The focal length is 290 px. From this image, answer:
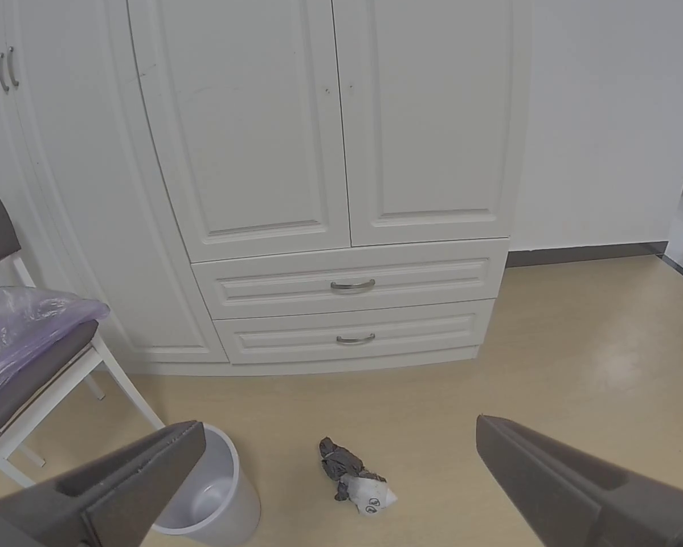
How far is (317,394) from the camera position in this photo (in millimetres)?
861

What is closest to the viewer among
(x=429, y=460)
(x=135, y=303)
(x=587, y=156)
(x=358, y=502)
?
(x=358, y=502)

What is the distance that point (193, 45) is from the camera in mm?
434

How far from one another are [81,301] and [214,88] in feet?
1.806

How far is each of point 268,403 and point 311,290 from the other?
39.4cm

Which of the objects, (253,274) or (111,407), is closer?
(253,274)

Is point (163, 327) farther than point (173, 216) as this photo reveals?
Yes

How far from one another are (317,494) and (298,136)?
79.6 cm

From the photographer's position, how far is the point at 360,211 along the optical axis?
0.634m

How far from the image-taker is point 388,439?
0.716 m

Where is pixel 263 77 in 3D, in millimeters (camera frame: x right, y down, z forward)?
(-144, -366, 481)

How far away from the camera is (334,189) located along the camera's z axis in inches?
23.88

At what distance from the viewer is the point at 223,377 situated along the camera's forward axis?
0.929 meters

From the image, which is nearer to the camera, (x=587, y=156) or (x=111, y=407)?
(x=111, y=407)

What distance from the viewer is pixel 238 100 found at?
0.500m

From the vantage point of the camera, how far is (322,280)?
72.2cm

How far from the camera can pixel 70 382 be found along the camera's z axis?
456mm

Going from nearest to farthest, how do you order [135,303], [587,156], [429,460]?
[429,460] → [135,303] → [587,156]

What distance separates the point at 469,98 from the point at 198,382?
43.61 inches

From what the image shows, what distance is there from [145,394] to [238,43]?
3.484 ft

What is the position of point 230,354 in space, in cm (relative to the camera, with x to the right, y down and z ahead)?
(-33.9, 24.8, 85.7)

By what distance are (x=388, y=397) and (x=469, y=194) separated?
0.602 meters

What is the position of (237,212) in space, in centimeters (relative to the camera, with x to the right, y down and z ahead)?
(-22.9, -13.5, 62.2)
